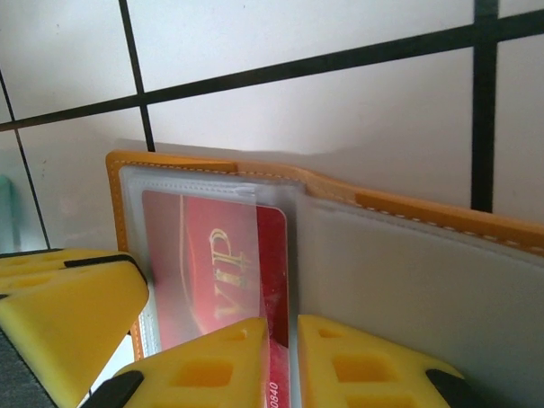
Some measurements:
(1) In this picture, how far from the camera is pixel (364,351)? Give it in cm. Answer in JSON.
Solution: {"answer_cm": 7.0}
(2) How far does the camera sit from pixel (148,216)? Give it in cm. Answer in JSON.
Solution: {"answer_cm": 11.7}
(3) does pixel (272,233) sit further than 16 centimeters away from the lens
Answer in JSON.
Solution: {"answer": false}
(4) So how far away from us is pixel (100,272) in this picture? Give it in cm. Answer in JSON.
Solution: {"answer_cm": 10.6}
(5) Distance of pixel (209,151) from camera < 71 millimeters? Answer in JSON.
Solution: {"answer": false}
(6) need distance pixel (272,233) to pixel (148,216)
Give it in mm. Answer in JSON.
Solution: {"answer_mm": 49}
